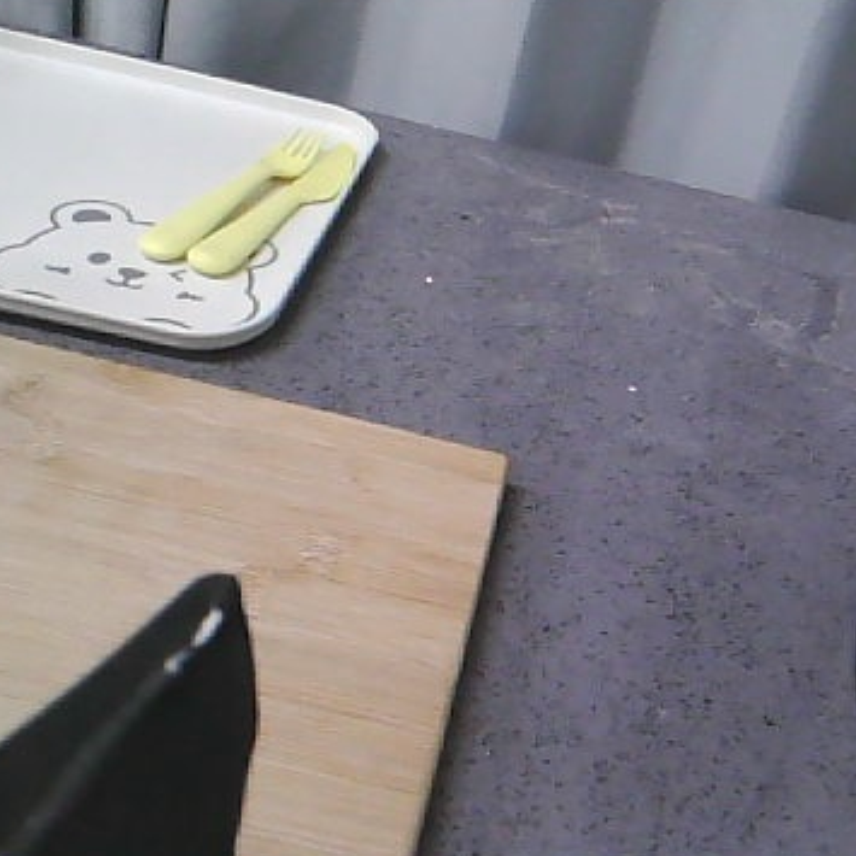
Q1. Along the line the hand is pointing, how far ahead of the fingertips does the wooden cutting board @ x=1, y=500 lie? Answer in a sentence.
A1. I'd say 23.0 cm.

Q2. My fingers vs the wooden cutting board: how far apart, left to right? Tell me briefly.
A2. 17.3 cm left.

